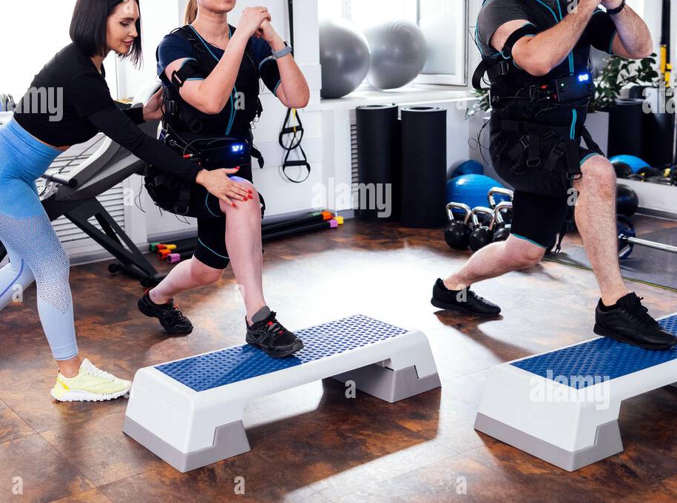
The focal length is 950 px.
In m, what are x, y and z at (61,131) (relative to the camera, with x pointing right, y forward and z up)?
(-0.91, 3.13, 0.40)

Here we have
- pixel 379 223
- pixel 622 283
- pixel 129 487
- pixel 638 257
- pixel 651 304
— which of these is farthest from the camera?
pixel 379 223

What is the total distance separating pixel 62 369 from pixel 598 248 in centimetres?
195

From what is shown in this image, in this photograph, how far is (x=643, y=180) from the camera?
262 inches

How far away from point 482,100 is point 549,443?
4477 mm

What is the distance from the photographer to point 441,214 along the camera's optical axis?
6.35 m

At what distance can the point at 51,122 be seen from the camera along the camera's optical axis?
3.10 metres

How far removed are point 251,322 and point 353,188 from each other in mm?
3591

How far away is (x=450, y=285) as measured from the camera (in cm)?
436

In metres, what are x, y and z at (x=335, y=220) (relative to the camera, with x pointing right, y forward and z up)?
(-0.02, 6.38, 0.21)

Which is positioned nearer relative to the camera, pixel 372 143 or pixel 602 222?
pixel 602 222

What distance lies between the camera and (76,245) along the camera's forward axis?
5.51 m

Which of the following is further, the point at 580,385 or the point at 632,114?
the point at 632,114

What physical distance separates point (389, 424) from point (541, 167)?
1088 millimetres

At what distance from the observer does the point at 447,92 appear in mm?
7488

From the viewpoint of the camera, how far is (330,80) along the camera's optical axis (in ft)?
22.1

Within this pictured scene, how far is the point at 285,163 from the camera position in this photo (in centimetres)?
628

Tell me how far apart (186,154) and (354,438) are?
1.14 metres

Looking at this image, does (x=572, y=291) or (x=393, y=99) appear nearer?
(x=572, y=291)

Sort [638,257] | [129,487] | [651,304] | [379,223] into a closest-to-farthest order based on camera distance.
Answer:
[129,487], [651,304], [638,257], [379,223]

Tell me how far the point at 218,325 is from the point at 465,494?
6.27 feet

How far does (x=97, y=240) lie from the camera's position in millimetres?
4845

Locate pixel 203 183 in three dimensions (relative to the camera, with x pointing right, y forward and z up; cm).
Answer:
(-44, 310, 22)
